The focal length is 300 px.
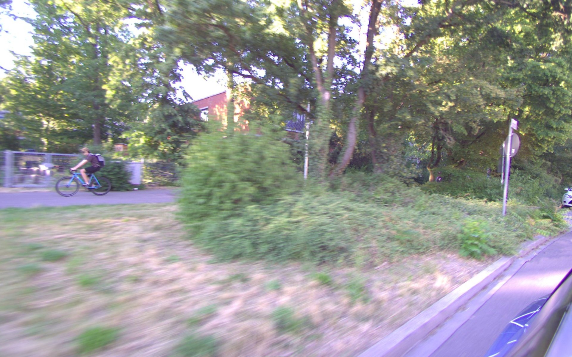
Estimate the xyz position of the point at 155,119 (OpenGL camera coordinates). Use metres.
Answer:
(-7.10, 2.99, -16.55)

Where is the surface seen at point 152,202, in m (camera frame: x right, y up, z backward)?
(-4.22, -0.85, -9.60)

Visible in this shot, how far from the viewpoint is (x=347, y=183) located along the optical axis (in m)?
9.21

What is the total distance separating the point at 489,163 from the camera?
16.2 meters

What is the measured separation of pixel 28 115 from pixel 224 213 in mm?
25085

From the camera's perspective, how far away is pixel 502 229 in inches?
234

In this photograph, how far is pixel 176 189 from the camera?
205 inches

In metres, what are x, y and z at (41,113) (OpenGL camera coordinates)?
(-17.82, 4.40, -21.87)

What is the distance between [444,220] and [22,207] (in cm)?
973

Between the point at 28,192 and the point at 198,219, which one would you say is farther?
the point at 28,192

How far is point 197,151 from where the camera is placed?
5387 mm

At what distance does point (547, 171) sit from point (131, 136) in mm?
25630

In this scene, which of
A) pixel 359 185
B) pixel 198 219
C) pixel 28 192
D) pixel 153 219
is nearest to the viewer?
pixel 198 219

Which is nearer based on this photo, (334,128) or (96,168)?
(334,128)

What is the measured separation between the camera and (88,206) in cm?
822

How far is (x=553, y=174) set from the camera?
1984 cm

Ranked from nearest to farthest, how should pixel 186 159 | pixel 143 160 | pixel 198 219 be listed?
1. pixel 198 219
2. pixel 186 159
3. pixel 143 160

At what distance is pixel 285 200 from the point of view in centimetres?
504

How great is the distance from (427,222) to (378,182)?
12.4 feet

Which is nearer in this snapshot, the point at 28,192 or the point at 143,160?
the point at 28,192

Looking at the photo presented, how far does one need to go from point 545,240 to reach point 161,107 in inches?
666

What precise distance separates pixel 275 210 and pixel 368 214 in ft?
6.07

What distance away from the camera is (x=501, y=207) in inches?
355
